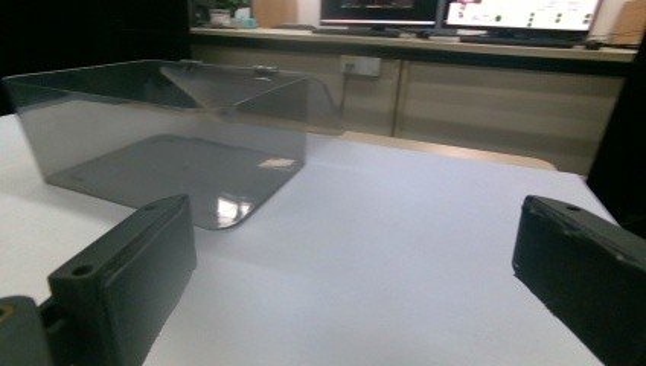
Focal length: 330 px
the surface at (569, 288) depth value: 7.1 cm.
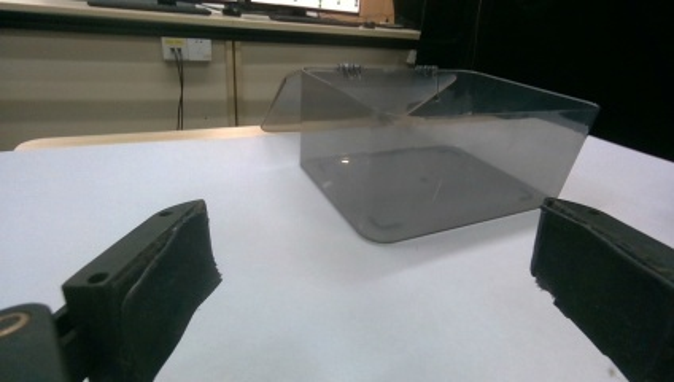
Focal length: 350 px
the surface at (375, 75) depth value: 37.0 cm.
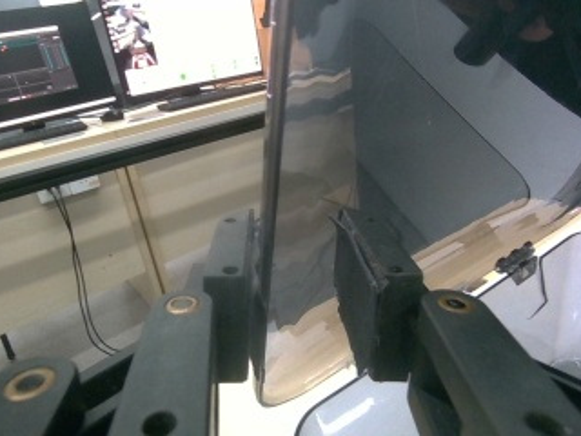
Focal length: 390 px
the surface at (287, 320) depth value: 10.5 cm.
